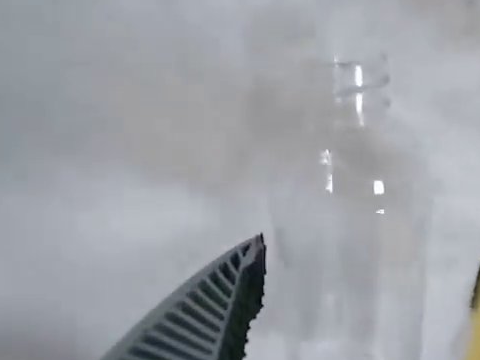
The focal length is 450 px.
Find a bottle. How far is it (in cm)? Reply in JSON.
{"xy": [350, 210], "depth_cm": 14.6}
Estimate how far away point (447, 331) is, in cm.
17.0
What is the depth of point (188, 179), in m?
0.14
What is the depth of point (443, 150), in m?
0.14
